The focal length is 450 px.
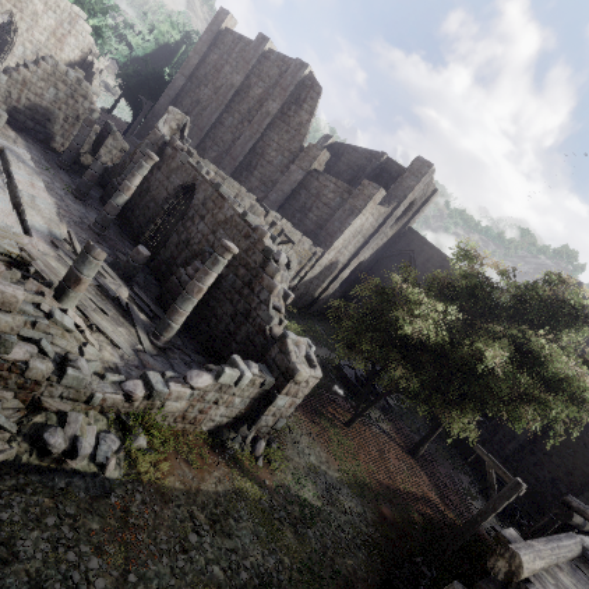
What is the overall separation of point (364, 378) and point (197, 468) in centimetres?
1713

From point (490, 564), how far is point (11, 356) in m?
8.32

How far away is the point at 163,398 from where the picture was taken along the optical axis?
10820 mm

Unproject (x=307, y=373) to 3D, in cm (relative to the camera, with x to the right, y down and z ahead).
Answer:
(37, 238, 1347)

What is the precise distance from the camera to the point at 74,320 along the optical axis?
10624mm

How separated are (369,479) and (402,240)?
2375 centimetres

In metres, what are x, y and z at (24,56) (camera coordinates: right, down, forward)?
(-17.92, -15.76, 28.56)

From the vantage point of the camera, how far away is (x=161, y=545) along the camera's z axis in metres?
8.75

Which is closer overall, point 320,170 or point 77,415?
point 77,415

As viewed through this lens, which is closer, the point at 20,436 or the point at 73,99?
the point at 20,436

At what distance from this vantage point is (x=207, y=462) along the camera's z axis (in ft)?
38.8

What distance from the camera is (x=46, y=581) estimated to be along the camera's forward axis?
6.73 meters

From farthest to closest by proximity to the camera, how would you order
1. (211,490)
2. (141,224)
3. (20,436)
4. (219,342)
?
(141,224) → (219,342) → (211,490) → (20,436)

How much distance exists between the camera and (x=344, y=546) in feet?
42.9

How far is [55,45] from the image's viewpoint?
29273 mm

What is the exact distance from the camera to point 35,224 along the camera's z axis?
13.8 metres

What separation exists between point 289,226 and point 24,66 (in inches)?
624

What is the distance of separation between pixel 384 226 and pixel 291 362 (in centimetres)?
2230

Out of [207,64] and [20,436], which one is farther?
[207,64]

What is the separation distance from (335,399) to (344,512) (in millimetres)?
8598

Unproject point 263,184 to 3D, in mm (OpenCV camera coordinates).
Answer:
(-2359, -7910, 32475)

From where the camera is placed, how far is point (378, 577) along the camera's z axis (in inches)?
514

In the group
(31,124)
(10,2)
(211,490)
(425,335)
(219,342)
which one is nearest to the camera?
(211,490)
